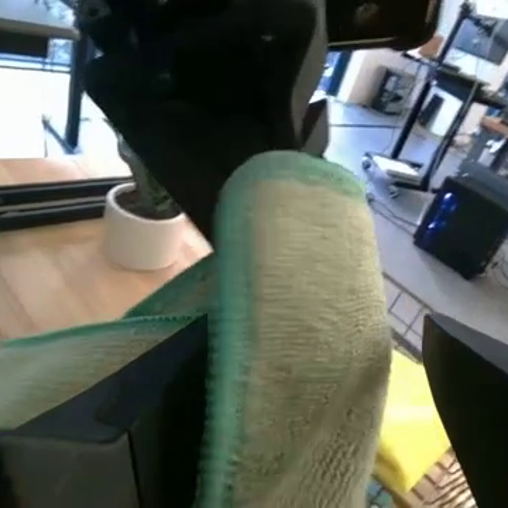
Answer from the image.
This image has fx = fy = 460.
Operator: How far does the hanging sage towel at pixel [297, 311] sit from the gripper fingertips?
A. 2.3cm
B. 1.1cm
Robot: A
